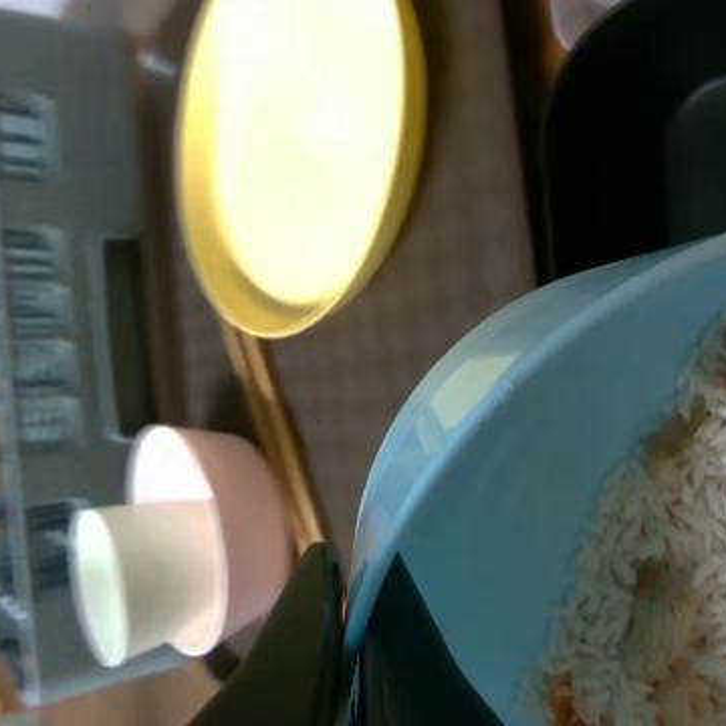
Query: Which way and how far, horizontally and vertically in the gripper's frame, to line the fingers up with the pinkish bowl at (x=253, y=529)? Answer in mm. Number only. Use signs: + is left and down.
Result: [+44, +133]
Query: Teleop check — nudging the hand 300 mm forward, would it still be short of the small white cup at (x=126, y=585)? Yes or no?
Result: No.
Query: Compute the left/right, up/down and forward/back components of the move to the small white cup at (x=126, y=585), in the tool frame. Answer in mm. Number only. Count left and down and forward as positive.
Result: [+98, +143, +152]
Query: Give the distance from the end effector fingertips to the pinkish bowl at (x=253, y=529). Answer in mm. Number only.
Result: 227
